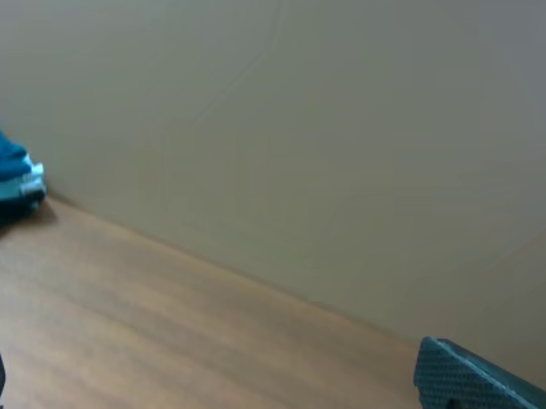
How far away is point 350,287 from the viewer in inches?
25.32

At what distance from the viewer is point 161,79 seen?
633 mm

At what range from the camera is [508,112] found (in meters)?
0.536

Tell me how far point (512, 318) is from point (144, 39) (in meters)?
0.638

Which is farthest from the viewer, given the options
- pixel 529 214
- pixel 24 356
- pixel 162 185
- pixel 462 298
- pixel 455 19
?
pixel 162 185

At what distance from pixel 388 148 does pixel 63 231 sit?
0.493 meters

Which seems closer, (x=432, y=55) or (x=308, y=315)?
(x=432, y=55)

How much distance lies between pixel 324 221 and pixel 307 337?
16.3 cm

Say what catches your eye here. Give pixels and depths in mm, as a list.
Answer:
- plain beige wall (331,120): 589 mm

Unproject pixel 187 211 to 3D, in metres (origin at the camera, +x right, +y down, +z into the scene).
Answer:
(-0.137, 0.012, 0.679)

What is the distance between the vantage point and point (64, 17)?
2.123ft

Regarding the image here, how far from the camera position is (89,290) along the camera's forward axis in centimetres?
51.8

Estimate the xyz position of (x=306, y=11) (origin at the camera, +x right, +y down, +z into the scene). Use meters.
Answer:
(0.041, -0.249, 0.559)

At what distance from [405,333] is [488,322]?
105 millimetres

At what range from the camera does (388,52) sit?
549mm

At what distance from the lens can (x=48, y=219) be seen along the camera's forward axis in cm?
65.7

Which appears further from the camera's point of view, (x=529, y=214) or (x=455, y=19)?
(x=529, y=214)

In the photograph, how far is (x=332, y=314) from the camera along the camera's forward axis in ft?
2.128
